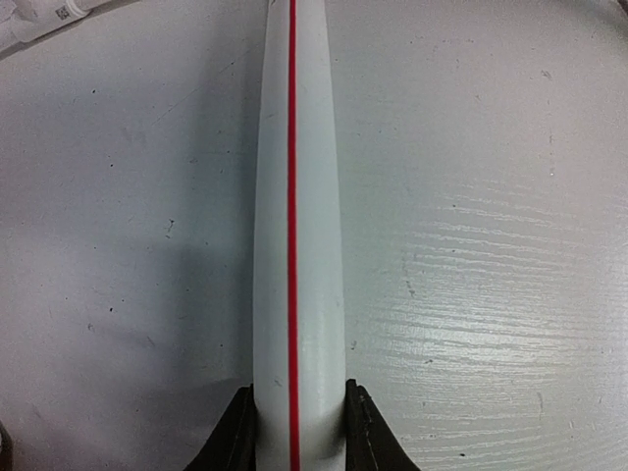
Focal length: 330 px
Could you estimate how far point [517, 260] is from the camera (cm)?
10.1

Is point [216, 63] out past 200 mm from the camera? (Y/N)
N

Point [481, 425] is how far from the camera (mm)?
87

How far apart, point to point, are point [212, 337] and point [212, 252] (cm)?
2.8

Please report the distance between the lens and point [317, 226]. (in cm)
9.3

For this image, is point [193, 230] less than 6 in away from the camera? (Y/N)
Y

